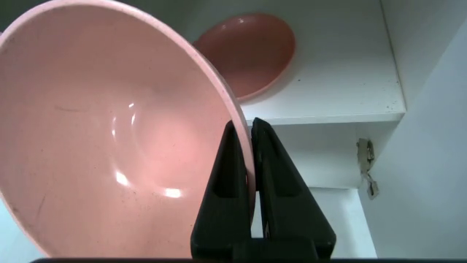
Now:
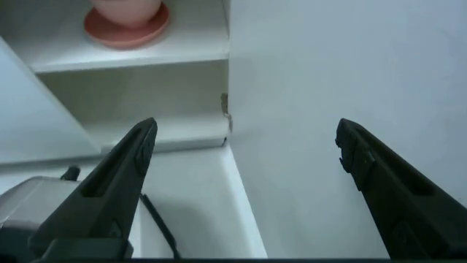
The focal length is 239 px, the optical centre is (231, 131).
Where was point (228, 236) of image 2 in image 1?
out of view
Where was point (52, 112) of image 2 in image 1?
hidden
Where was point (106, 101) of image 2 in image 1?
hidden
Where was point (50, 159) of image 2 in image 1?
hidden
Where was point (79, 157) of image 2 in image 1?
hidden
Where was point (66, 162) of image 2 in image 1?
hidden
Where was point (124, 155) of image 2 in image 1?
on the gripper
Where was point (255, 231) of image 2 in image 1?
out of view
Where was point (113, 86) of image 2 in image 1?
hidden
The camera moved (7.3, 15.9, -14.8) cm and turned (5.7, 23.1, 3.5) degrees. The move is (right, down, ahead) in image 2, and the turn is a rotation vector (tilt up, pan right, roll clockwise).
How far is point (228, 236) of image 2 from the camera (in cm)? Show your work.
Match in image 1: out of view, so can't triangulate
Depth by eye ~ 60.6 cm
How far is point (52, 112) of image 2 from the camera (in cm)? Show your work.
Match in image 1: hidden, so can't triangulate
Depth by eye ~ 52.0 cm
